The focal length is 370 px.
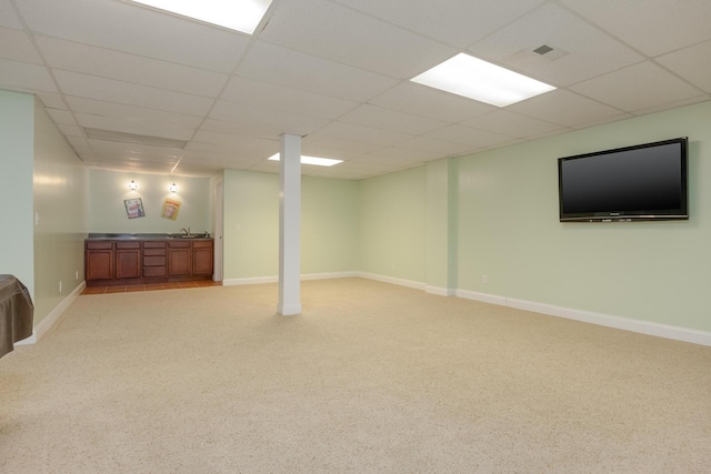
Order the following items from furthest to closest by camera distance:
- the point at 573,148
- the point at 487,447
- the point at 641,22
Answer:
the point at 573,148 > the point at 641,22 > the point at 487,447

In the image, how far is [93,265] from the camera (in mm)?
7004

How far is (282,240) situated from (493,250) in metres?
3.18

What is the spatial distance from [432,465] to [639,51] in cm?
302

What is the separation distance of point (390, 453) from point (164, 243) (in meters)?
7.19

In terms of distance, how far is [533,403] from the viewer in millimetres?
2355

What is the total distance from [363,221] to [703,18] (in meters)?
6.92

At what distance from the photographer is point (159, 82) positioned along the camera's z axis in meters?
3.16

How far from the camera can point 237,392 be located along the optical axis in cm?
249

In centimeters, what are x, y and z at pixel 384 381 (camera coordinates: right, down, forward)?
(22, 106, 269)

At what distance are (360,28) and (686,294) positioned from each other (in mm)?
4043

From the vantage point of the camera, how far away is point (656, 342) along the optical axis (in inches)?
144

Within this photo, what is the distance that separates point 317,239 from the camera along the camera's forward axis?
27.5ft

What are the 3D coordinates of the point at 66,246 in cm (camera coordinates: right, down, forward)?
(-402, 14, 512)

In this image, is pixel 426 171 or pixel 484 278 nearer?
pixel 484 278

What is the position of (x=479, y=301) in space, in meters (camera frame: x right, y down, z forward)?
(1.95, 1.01, 5.79)

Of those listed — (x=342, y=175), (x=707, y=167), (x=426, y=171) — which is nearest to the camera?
(x=707, y=167)

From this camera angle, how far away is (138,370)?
9.46 feet

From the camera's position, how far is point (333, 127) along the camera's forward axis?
4.47m

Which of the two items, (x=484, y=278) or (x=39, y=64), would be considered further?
(x=484, y=278)

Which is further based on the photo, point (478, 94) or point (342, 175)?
point (342, 175)

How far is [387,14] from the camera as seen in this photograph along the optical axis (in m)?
2.18

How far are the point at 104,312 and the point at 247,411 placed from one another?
12.3 feet
